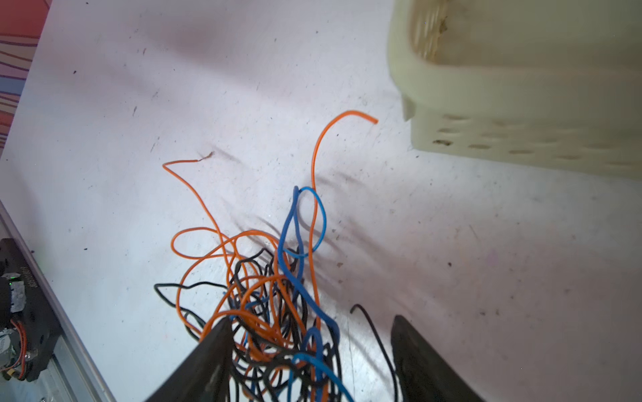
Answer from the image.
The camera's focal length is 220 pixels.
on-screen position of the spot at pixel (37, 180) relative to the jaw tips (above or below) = Above
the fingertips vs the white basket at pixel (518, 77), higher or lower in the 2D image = Lower
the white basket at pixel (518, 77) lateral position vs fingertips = Right: 47 millimetres
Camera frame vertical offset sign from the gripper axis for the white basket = Up
